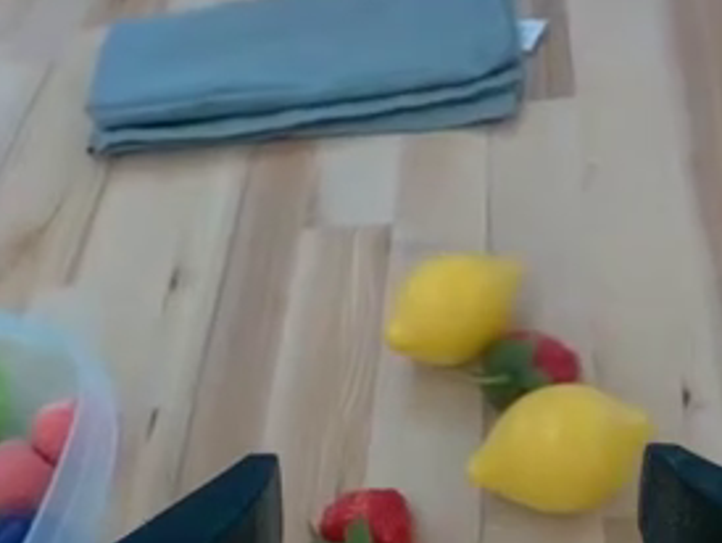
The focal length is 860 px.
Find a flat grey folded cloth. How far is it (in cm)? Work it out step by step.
Location: (312, 51)
Edges: (90, 102), (525, 36)
Apparent size = √((525 − 90)² + (102 − 36)²) = 440 px
True size ≈ 23.5 cm
Depth = focal length × true size ÷ apparent size = 860 × 23.5 ÷ 440 = 45.9 cm
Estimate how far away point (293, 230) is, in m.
0.41
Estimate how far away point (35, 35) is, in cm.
55.4
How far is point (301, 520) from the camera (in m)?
0.32
